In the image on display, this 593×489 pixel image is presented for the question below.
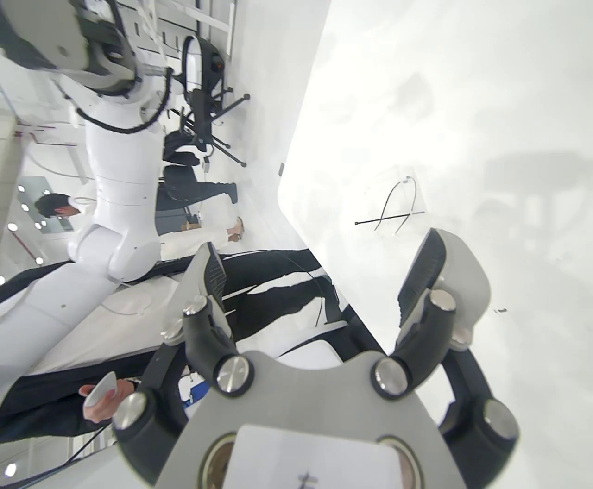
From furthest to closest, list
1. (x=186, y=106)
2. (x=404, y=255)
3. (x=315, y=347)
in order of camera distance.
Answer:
(x=186, y=106), (x=315, y=347), (x=404, y=255)

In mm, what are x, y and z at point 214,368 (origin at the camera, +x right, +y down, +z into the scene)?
(-30, 42, 62)

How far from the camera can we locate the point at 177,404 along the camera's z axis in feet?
0.219

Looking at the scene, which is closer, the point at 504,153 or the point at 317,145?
the point at 504,153

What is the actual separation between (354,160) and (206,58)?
261.5cm

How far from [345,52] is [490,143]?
270 mm

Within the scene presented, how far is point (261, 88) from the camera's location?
179.6cm

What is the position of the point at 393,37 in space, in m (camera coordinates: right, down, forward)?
(0.107, -0.260, 0.280)

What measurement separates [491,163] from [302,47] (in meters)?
1.600

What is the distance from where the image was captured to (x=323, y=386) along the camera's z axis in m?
0.056

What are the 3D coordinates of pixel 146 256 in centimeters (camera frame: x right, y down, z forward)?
(-35.4, 5.9, 43.4)

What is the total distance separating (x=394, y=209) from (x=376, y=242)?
67mm

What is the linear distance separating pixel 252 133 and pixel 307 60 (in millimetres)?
947

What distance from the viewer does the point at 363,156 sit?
34.3 cm

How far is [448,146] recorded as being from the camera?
0.250m

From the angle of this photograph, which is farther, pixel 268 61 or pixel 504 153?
pixel 268 61

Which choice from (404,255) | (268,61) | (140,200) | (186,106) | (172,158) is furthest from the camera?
(186,106)

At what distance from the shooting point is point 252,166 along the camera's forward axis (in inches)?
85.25

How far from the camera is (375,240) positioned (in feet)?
1.146

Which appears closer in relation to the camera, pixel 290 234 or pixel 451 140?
pixel 451 140

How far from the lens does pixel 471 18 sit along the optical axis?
0.708 ft

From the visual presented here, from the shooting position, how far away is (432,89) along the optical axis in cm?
25.4

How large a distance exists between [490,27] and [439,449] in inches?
13.10
